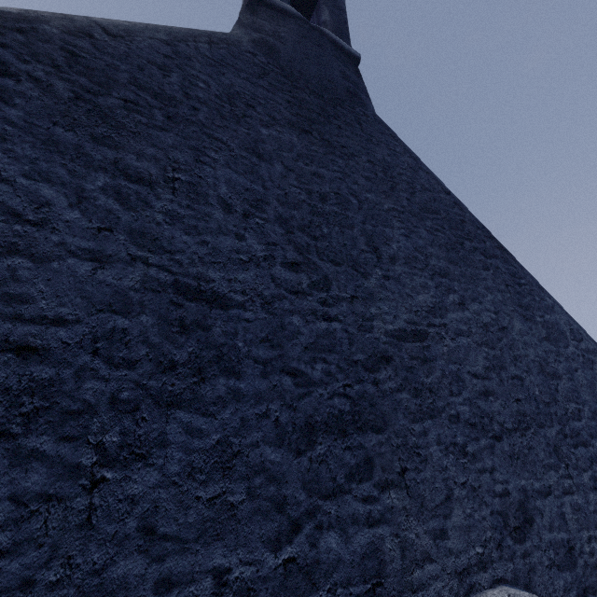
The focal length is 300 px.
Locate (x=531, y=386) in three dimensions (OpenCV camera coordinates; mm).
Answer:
(2370, 897, 3039)

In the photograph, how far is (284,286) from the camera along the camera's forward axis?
232 cm

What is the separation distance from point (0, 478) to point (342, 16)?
712 centimetres

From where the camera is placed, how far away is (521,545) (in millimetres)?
2264

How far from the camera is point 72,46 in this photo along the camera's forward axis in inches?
85.9

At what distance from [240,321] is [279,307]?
34 cm

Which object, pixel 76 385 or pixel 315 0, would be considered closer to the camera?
pixel 76 385

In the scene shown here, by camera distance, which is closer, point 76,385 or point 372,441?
point 76,385

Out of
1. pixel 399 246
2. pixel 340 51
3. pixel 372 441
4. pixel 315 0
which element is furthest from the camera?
pixel 315 0

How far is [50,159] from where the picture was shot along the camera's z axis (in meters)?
1.80

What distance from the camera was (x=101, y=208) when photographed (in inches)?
72.6

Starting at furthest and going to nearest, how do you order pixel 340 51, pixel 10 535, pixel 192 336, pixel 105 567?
1. pixel 340 51
2. pixel 192 336
3. pixel 105 567
4. pixel 10 535

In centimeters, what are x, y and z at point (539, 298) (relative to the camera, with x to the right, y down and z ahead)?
(305, 1, 378)

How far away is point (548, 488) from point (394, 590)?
1.78 m

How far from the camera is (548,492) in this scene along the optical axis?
257 centimetres

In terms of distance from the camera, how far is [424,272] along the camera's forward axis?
3102 mm

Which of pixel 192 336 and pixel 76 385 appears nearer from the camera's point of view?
pixel 76 385

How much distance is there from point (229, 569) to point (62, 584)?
2.30ft

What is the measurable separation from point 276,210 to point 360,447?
1969 millimetres

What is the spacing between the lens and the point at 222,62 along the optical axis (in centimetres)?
299

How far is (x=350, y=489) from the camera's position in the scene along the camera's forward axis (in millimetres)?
1938

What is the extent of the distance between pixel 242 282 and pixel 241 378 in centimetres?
67

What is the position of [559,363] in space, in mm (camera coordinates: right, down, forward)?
(2960, 736, 3389)
